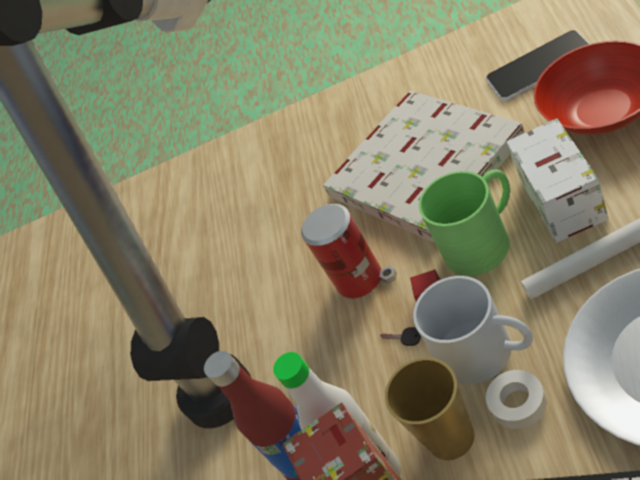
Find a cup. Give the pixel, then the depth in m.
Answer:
(426,399), 0.948 m

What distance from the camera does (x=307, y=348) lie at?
112.1 cm

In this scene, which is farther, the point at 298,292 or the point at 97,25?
the point at 298,292

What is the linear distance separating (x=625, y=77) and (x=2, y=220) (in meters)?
2.787

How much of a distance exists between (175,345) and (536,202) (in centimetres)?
47.2

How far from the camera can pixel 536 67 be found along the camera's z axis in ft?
4.169

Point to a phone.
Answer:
(531, 66)

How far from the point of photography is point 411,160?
4.023 ft

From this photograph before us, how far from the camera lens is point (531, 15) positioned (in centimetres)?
136.5

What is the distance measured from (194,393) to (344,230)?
0.895ft

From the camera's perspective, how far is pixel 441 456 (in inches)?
36.78

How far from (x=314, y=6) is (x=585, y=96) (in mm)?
2427

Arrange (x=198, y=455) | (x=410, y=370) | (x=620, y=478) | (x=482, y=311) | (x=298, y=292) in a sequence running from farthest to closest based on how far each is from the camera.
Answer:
(x=298, y=292) → (x=198, y=455) → (x=482, y=311) → (x=410, y=370) → (x=620, y=478)

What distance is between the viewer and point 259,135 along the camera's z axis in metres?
1.457

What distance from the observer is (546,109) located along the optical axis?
1.176m

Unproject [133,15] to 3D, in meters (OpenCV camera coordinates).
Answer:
(-0.221, -0.266, 1.031)

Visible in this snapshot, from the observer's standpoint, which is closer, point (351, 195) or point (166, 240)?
point (351, 195)

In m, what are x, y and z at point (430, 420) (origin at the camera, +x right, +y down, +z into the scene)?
(0.109, 0.178, 0.859)

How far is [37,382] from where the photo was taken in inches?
50.85
